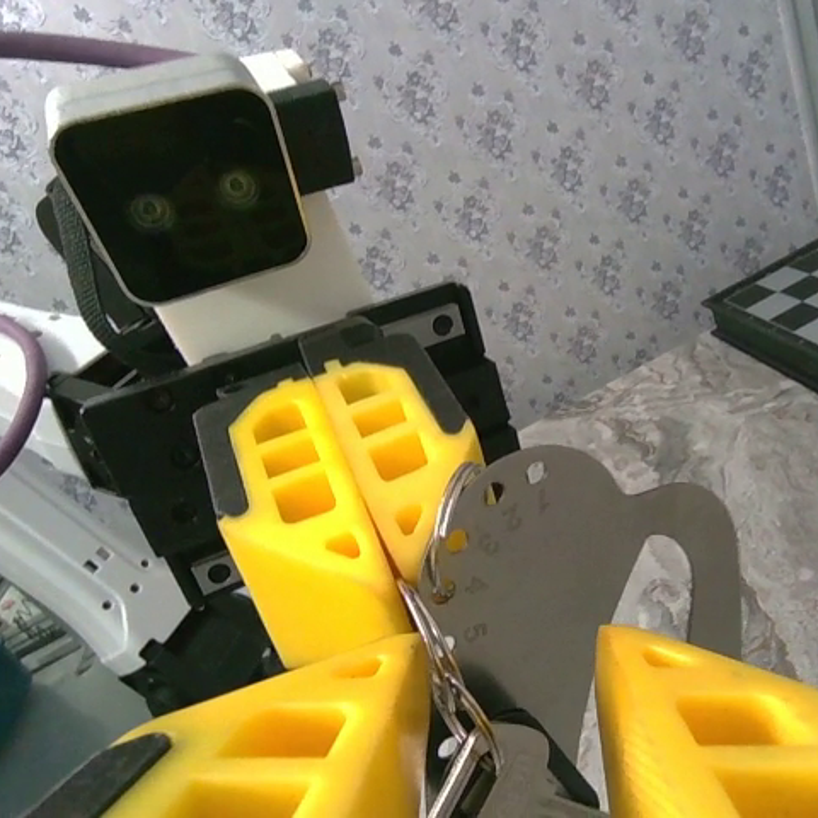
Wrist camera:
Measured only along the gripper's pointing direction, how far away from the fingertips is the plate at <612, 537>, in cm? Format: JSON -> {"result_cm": 3}
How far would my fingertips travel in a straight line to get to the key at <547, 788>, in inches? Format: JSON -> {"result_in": 1}
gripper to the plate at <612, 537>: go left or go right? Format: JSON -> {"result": "right"}
